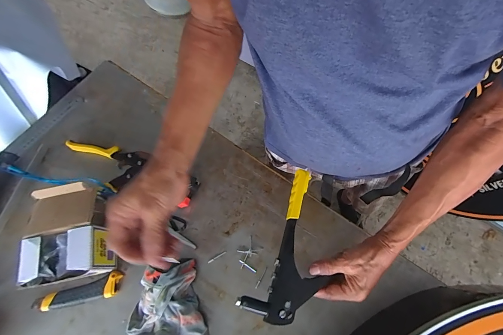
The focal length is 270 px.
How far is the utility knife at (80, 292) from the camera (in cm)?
48.6
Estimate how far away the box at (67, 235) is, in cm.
49.0
